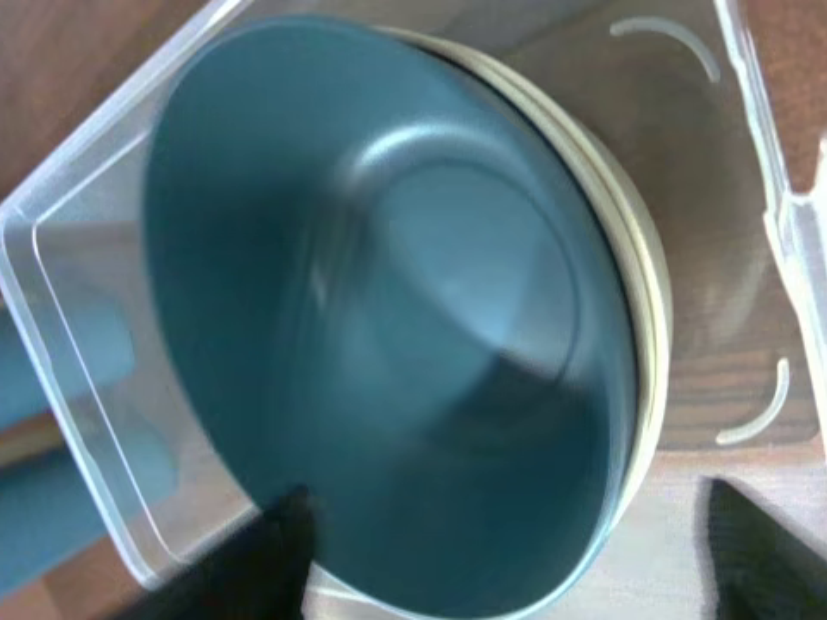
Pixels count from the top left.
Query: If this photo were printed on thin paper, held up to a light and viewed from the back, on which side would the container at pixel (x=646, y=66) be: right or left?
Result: Left
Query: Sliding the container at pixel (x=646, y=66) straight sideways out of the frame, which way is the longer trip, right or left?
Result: Left
